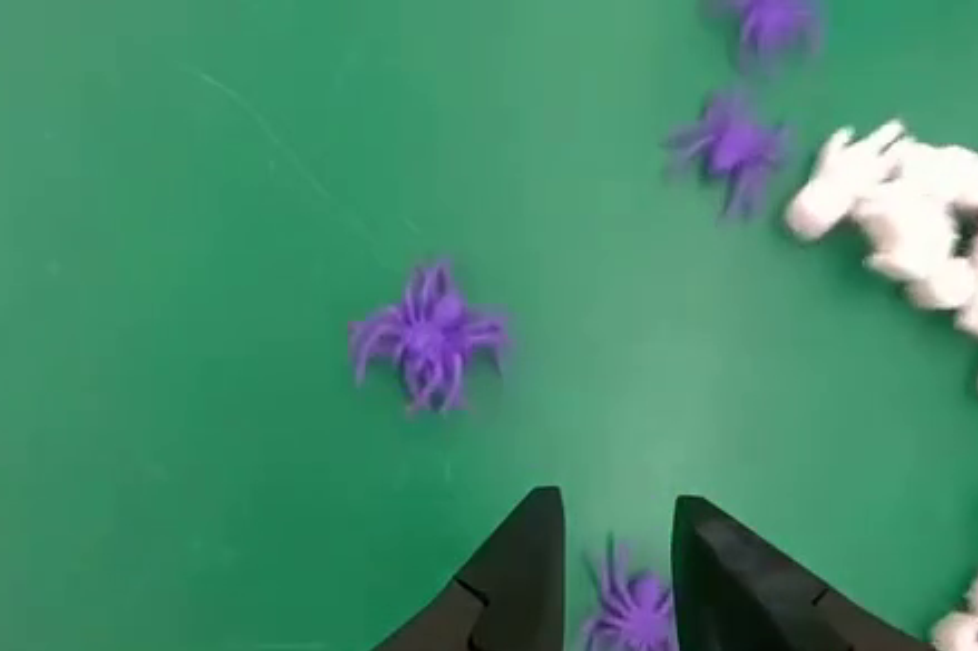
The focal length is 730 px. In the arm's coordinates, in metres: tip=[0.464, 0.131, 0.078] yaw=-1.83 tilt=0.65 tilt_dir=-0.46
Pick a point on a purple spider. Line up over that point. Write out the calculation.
Purple spider: pixel (627, 618)
Spot straight below the gripper: (562, 550)
Gap right in the picture: about 0.013 m
Gap up in the picture: about -0.014 m
Picture right, in the arm's axes = (cos(yaw), sin(yaw)) = (cos(-1.83), sin(-1.83)) = (-0.256, -0.967)
Picture up, in the arm's axes = (-sin(yaw), cos(yaw)) = (0.967, -0.256)
Move = gap right * picture right + gap up * picture up = 0.013 * (-0.256, -0.967) + (-0.014) * (0.967, -0.256) = (-0.017, -0.009) m
New position = tip + move = (0.464, 0.131) + (-0.017, -0.009) = (0.447, 0.122) m
Distance to move = sqrt((-0.017)^2 + (-0.009)^2) = 0.019 m
Lined up to begin with (within 0.02 m)? 0.019 < 0.02, so yes
